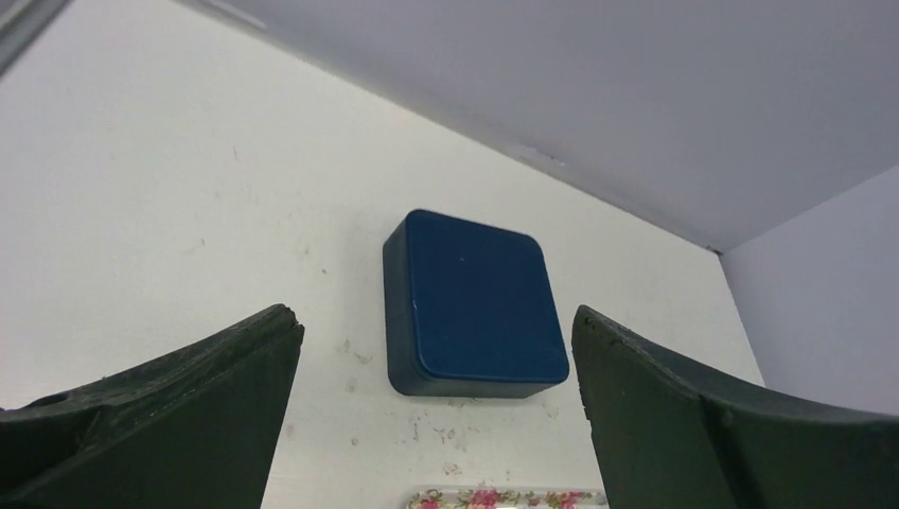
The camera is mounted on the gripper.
Query: What lateral offset do the fingertips have to make up to be aligned with the blue box located at (476,345)?
Result: right: 32 mm
Query: How far back from the lens is the blue box located at (476,345)?
Result: ~442 mm
